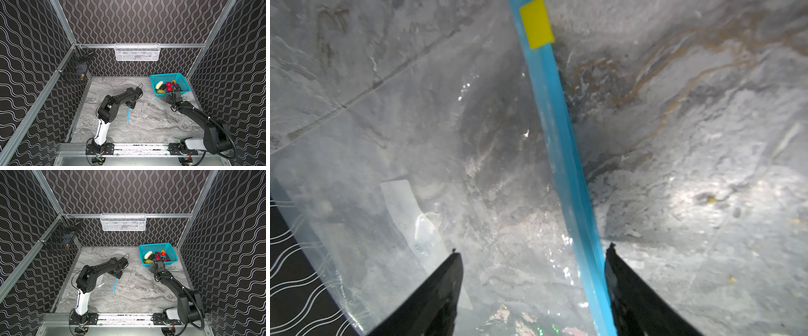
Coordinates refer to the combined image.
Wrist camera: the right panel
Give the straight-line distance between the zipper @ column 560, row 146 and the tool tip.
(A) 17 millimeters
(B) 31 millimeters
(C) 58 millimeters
(C)
